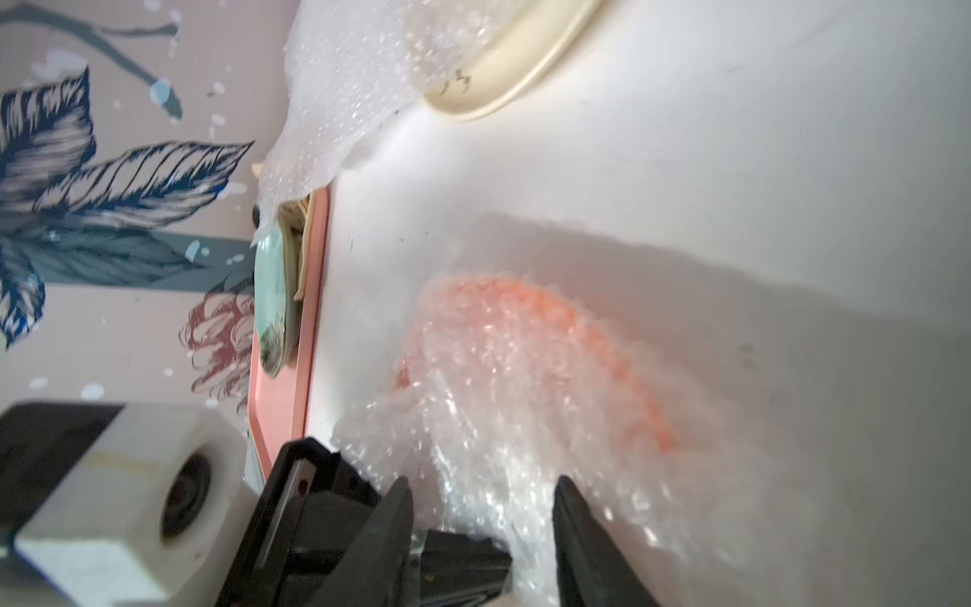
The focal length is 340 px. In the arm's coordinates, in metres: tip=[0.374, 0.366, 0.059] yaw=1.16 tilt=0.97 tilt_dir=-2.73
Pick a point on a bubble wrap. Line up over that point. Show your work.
Bubble wrap: pixel (379, 64)
Spot straight below the gripper: (520, 480)
Error right in the picture ≈ -0.100 m
Error up in the picture ≈ 0.191 m
Picture right, in the arm's axes = (cos(yaw), sin(yaw)) = (cos(1.16), sin(1.16)) = (0.399, 0.917)
Picture up, in the arm's axes = (-sin(yaw), cos(yaw)) = (-0.917, 0.399)
Move = error right · picture right + error up · picture up = -0.100 · (0.399, 0.917) + 0.191 · (-0.917, 0.399) = (-0.215, -0.015) m
New position = tip + move = (0.374, 0.366) + (-0.215, -0.015) = (0.159, 0.351) m
Length of the move = √((-0.215)² + (-0.015)²) = 0.216 m
Lined up before moving (within 0.02 m)? 0.216 ≥ 0.02, so no
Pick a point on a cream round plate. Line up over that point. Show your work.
Cream round plate: pixel (524, 51)
Spot straight below the gripper: (520, 480)
Error right in the picture ≈ -0.003 m
Error up in the picture ≈ 0.145 m
Picture right, in the arm's axes = (cos(yaw), sin(yaw)) = (cos(1.16), sin(1.16)) = (0.399, 0.917)
Picture up, in the arm's axes = (-sin(yaw), cos(yaw)) = (-0.917, 0.399)
Move = error right · picture right + error up · picture up = -0.003 · (0.399, 0.917) + 0.145 · (-0.917, 0.399) = (-0.134, 0.055) m
New position = tip + move = (0.374, 0.366) + (-0.134, 0.055) = (0.240, 0.421) m
Length of the move = √((-0.134)² + 0.055²) = 0.145 m
Lined up before moving (within 0.02 m)? 0.145 ≥ 0.02, so no
